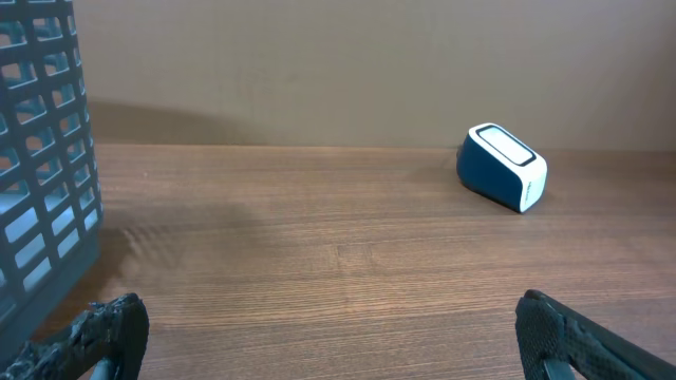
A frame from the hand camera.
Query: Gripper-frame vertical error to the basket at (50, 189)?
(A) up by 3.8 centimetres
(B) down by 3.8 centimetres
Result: B
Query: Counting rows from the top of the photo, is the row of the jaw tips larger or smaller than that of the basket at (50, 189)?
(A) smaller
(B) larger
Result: B
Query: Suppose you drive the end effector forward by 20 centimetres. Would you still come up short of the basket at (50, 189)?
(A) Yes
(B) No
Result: B
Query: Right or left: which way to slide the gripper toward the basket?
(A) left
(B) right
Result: A
